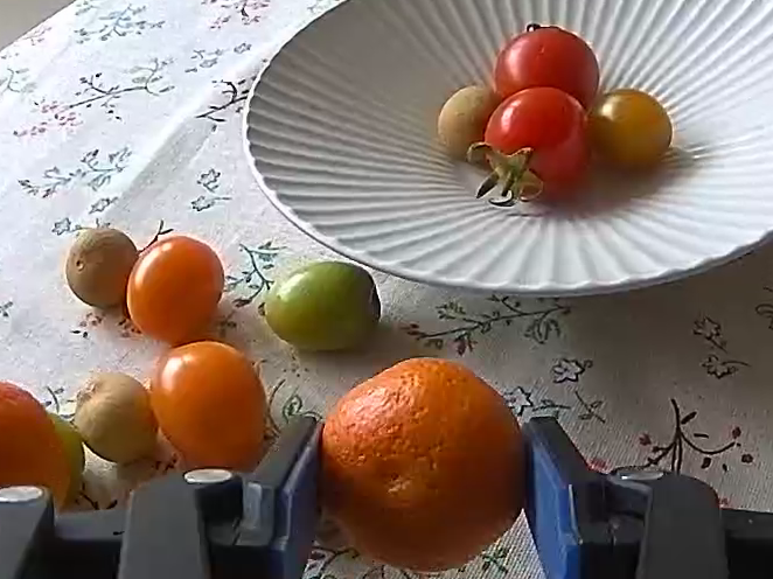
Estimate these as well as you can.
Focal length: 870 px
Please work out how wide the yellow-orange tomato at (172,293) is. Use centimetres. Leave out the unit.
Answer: 2.9
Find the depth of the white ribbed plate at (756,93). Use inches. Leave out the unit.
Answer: 11.3
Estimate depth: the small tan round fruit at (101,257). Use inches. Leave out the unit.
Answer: 10.9
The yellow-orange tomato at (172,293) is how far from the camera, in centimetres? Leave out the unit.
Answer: 26.0
